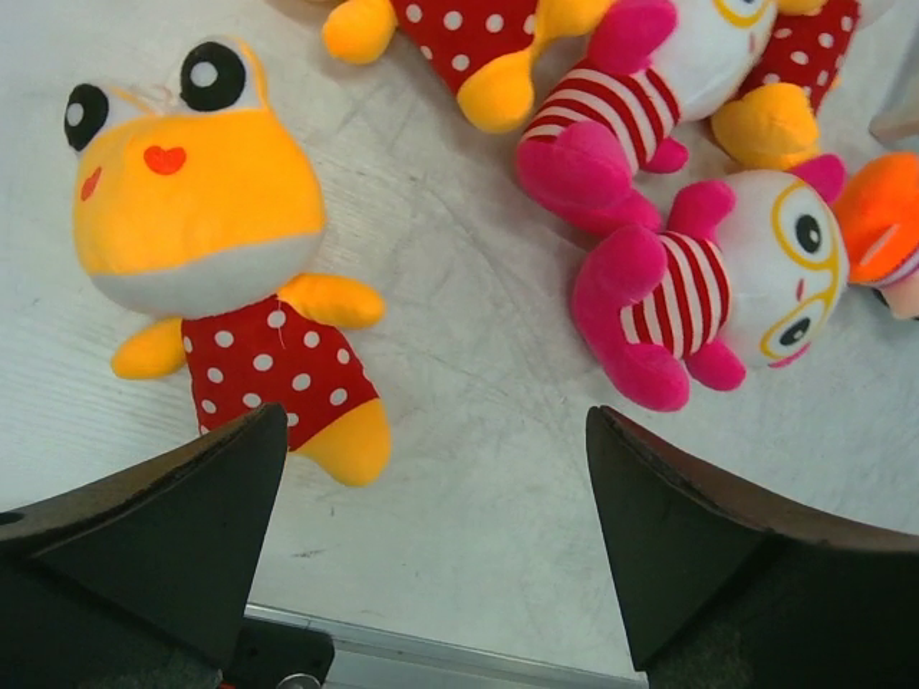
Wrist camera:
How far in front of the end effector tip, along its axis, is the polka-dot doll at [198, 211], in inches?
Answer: 3.7
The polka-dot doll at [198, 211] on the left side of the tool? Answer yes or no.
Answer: yes
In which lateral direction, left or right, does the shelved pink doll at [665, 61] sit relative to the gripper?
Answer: right
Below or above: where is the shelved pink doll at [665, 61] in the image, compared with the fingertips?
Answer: above
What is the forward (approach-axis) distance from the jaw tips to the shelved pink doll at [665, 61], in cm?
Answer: 20.4
